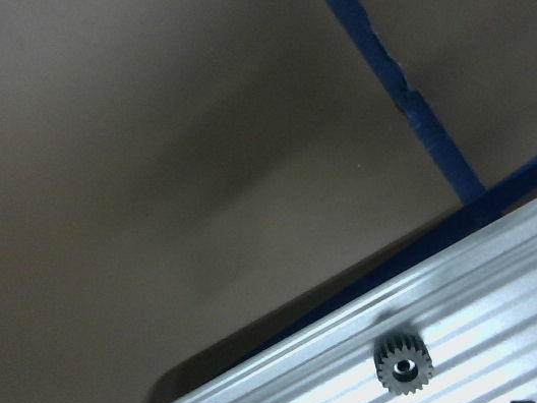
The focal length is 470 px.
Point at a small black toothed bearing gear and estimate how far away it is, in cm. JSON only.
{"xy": [403, 361], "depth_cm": 18.3}
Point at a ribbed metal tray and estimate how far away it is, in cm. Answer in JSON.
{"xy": [532, 309], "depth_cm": 18.4}
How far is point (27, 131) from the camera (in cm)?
18.8
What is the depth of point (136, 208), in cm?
19.0
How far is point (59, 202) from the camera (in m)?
0.19
